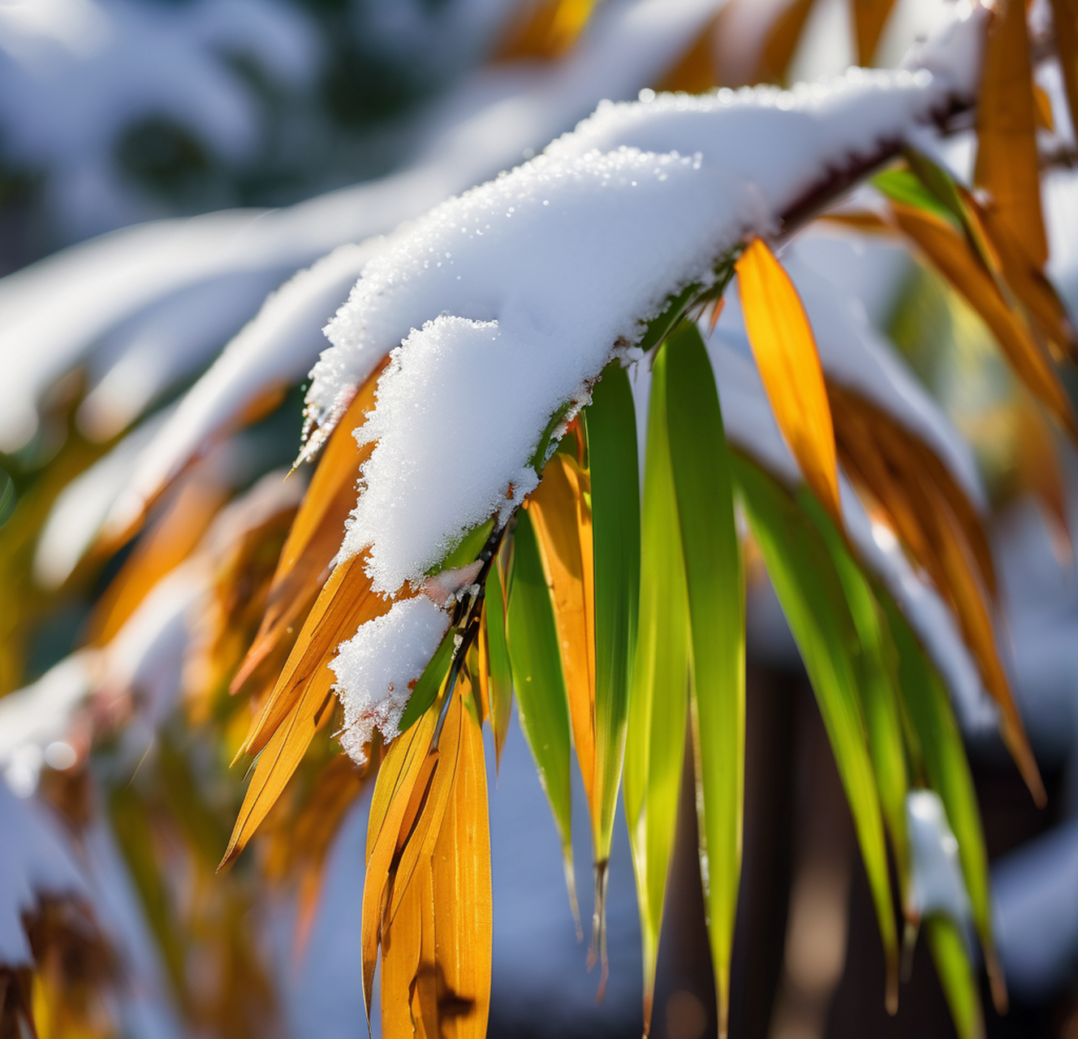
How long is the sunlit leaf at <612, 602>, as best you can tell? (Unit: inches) 3.5 in
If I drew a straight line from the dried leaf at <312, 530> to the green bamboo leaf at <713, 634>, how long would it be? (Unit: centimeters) 6.8 cm
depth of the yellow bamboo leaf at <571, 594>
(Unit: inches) 6.6 in
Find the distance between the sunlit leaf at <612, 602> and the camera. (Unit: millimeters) 156 mm
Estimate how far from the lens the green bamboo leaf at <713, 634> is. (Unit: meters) 0.176 m
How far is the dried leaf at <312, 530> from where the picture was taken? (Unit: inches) 7.0 in
